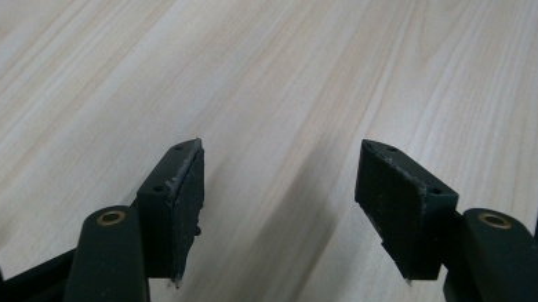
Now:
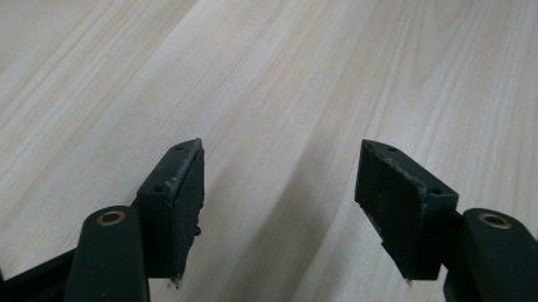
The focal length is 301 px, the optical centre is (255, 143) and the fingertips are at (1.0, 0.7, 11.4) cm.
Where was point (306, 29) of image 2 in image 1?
[310, 4]
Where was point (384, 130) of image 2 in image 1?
[385, 105]
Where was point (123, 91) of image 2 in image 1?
[124, 59]
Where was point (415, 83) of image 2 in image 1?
[419, 60]
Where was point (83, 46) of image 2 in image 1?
[86, 13]
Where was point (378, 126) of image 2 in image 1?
[380, 100]
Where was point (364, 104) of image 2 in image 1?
[366, 79]
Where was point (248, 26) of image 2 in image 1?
[251, 1]
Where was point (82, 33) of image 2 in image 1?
[85, 1]
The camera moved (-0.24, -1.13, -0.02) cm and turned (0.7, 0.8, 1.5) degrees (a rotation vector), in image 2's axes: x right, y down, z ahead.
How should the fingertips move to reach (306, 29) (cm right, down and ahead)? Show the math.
Match in image 1: (310, 4)
Lens distortion: small
Corrected for the turn = (310, 4) rotated by (-0.7, -0.8, -1.5) degrees = (302, 7)
Parallax in y = 7 − 29 = -22 px
Pixels from centre = 7 − 143 = -136 px
Depth = (focal length × move down − pixels from centre × move ahead) / parallax = (301 × (-1.13) − (-136) × (-0.02)) / (-22) = (-340.13 − 2.72) / (-22) = -342.85 / (-22) = 15.6 cm
Right of the camera = (x − centre x) × depth / focal length = (306 − 255) × 15.6 / 301 = 2.6 cm
Down from the camera = (y − centre y) × depth / focal length = (29 − 143) × 15.6 / 301 = -5.9 cm
From the fingertips = (right, down, depth) − fingertips = (2.6, -5.9, 15.6) − (1.0, 0.7, 11.4) = (1.6, -6.6, 4.2) cm
If I closed now, would that point be between the fingertips? no
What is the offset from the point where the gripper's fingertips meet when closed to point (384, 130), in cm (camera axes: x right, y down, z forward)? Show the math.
Match in image 1: (385, 105)
Lens distortion: small
Corrected for the turn = (385, 105) rotated by (-0.7, -0.8, -1.5) degrees = (379, 106)
Parallax in y = 106 − 130 = -24 px
Pixels from centre = 106 − 143 = -37 px
Depth = (focal length × move down − pixels from centre × move ahead) / parallax = (301 × (-1.13) − (-37) × (-0.02)) / (-24) = (-340.13 − 0.74) / (-24) = -340.87 / (-24) = 14.2 cm
Right of the camera = (x − centre x) × depth / focal length = (384 − 255) × 14.2 / 301 = 6.1 cm
Down from the camera = (y − centre y) × depth / focal length = (130 − 143) × 14.2 / 301 = -0.6 cm
From the fingertips = (right, down, depth) − fingertips = (6.1, -0.6, 14.2) − (1.0, 0.7, 11.4) = (5.1, -1.3, 2.8) cm
If I closed now, would that point be between the fingertips? no
